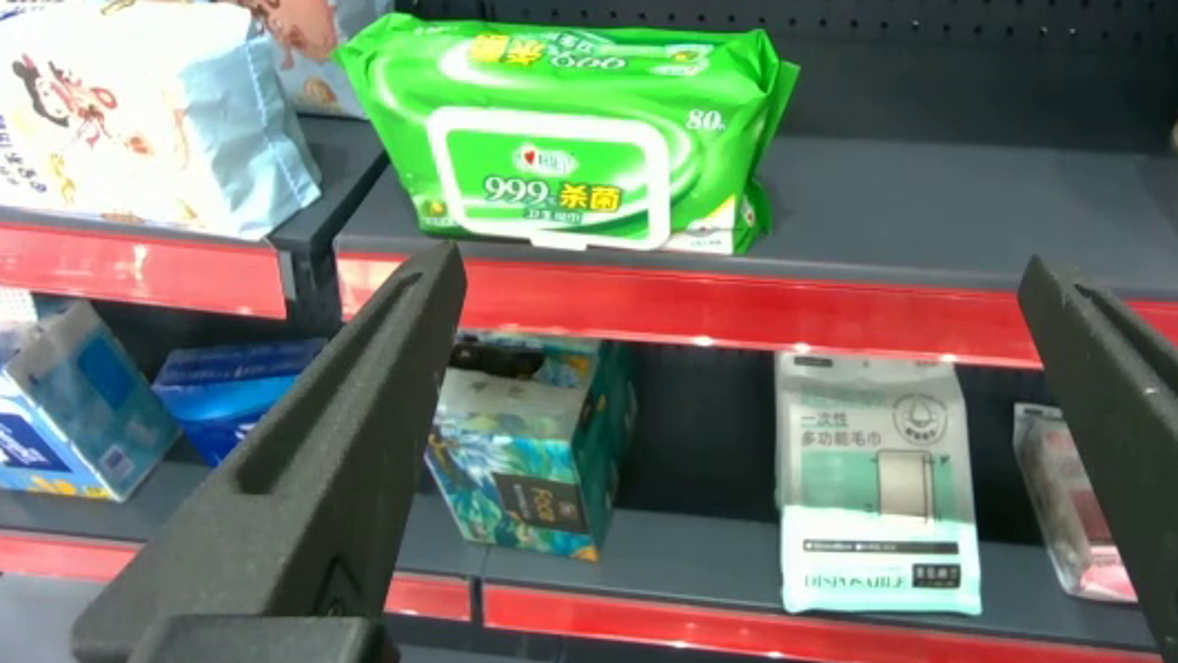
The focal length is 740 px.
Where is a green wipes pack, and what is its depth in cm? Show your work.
Pixel: (571, 131)
Edges: (559, 244), (568, 27)
Size in pixels = √((568 - 559)² + (244 - 27)²) = 217 px
Physical size ≈ 10.4 cm
Distance from the camera = focal length × physical size / size in pixels = 740 × 10.4 / 217 = 35.5 cm
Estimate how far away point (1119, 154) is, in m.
0.47
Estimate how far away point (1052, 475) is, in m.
0.71
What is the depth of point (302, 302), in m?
0.40
